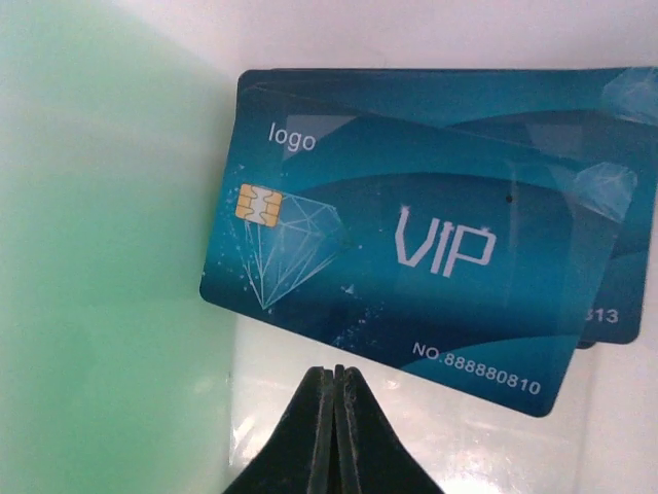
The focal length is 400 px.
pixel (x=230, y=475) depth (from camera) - 12.9 cm
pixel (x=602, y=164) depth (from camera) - 7.7 cm
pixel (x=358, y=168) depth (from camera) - 8.9 cm
